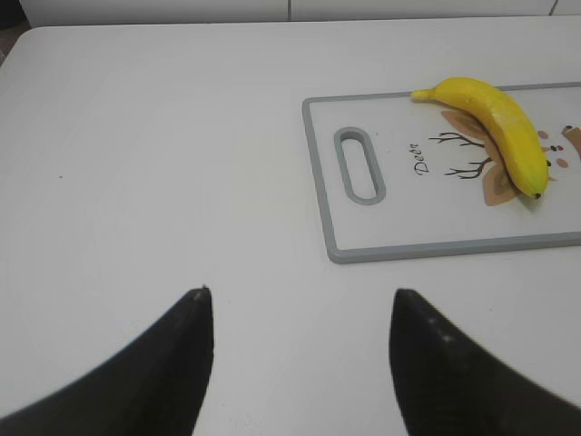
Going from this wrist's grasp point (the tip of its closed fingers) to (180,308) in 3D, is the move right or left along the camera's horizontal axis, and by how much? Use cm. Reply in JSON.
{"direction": "left", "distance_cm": 2.8}

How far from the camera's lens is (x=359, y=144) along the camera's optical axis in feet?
1.60

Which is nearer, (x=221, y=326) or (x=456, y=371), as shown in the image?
(x=456, y=371)

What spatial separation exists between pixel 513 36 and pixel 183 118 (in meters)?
0.47

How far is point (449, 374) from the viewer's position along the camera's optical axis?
0.266 feet

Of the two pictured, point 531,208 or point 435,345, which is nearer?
point 435,345

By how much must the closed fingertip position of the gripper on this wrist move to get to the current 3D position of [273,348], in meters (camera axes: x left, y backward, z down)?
(0.017, -0.225, 0.079)

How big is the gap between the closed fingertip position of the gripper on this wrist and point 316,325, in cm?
24.7

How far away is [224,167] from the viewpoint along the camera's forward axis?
468 mm

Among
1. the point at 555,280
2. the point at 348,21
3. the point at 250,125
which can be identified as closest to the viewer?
the point at 555,280

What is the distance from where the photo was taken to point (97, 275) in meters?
0.39

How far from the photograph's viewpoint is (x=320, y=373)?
0.33 meters

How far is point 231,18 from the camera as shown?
0.69 meters

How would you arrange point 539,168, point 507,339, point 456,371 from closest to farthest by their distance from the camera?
point 456,371 → point 507,339 → point 539,168

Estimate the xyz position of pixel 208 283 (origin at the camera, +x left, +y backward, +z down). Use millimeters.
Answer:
(72, -381, 68)

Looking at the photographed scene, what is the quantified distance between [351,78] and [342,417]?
0.40 m

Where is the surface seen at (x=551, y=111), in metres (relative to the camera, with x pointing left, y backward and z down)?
(-0.299, -0.521, -0.108)

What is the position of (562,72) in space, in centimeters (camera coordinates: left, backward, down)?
(-34.5, -57.6, -17.0)

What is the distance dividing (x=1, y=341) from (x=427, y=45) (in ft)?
1.92

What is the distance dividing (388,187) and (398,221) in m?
0.04

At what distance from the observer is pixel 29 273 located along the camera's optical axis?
0.39 m

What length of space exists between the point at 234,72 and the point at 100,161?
0.21m

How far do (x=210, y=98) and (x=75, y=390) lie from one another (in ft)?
1.64

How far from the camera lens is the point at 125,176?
0.46 meters

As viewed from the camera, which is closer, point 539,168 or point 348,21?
point 539,168

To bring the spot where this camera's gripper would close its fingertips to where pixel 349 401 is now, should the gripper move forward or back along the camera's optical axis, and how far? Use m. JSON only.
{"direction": "forward", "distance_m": 0.201}

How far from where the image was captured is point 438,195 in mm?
438
